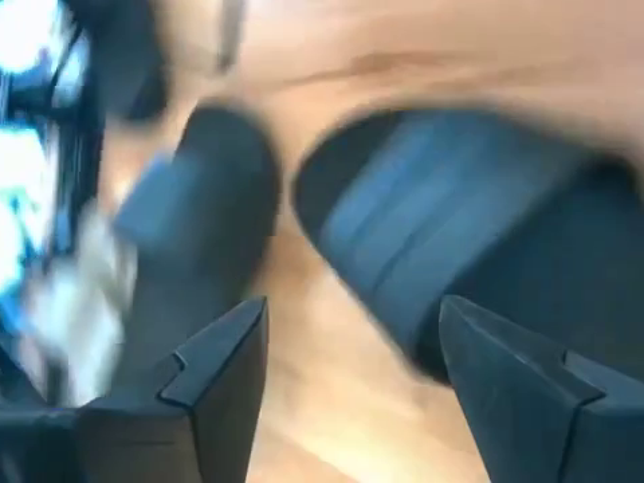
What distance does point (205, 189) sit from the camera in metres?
0.30

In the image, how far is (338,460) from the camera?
26.0 cm

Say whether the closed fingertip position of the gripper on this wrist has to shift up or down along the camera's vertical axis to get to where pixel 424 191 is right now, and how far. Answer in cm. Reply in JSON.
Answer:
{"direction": "up", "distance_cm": 4.1}

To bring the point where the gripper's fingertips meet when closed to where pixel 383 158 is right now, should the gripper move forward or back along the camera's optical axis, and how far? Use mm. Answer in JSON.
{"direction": "forward", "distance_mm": 108}

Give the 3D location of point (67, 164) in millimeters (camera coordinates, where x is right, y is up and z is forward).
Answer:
(-297, 90, 507)

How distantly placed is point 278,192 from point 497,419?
245mm

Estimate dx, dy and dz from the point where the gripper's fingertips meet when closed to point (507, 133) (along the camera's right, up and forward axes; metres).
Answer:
(0.069, 0.065, 0.078)

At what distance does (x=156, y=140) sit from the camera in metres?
0.42

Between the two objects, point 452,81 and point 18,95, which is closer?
point 452,81

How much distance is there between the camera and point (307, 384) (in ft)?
0.92

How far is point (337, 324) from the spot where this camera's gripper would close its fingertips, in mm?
163

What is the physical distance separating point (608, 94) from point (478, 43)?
0.227 ft

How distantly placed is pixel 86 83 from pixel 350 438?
17.28 inches

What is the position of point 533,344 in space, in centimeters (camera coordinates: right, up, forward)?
(3.8, -1.9, 7.9)

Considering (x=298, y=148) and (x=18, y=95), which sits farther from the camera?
(x=18, y=95)

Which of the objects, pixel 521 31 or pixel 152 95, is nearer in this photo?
pixel 521 31

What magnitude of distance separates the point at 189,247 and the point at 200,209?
0.087 ft

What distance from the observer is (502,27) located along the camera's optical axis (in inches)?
8.47

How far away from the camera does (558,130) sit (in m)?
0.20

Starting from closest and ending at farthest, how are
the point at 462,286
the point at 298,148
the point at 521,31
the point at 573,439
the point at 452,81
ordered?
the point at 573,439
the point at 462,286
the point at 521,31
the point at 452,81
the point at 298,148

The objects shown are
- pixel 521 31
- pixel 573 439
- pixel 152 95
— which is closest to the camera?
pixel 573 439

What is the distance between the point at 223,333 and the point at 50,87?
487 millimetres

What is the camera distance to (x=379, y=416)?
0.805 ft

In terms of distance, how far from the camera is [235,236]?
296mm

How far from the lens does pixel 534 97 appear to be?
0.20 meters

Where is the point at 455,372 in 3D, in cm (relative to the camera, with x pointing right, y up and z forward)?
(3.0, -2.9, 9.7)

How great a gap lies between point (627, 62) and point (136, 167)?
16.30 inches
